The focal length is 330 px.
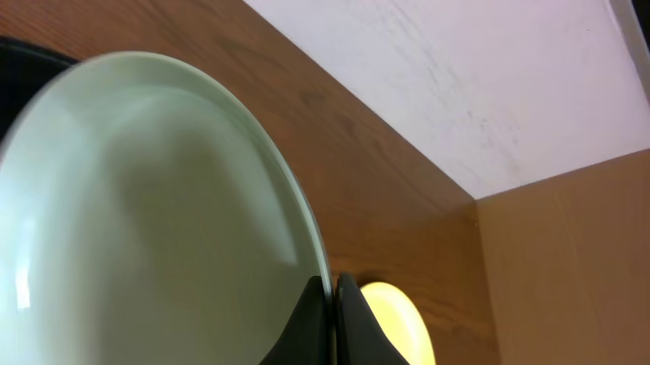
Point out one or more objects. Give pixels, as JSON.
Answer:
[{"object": "pale mint-green plate", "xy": [153, 204]}]

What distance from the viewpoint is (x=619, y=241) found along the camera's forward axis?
1.915ft

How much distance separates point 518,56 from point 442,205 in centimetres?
31.2

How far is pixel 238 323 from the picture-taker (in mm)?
115

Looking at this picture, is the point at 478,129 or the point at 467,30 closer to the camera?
the point at 467,30

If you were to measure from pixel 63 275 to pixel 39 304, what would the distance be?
1.7cm

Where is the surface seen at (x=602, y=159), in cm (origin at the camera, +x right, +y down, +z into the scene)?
(56.6, -4.3, 65.8)

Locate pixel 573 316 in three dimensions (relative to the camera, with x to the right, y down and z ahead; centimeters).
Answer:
(44.8, 24.2, 58.1)

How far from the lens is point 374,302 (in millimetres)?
419

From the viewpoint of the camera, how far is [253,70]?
447 mm

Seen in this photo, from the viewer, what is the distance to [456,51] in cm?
51.2

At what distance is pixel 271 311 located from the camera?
10.9 centimetres

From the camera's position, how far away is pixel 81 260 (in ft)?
0.45

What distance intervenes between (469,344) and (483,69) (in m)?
0.47

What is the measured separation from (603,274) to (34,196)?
778 mm

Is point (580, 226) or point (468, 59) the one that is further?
point (580, 226)

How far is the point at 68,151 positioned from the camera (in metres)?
0.13

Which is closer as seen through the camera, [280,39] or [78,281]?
[78,281]
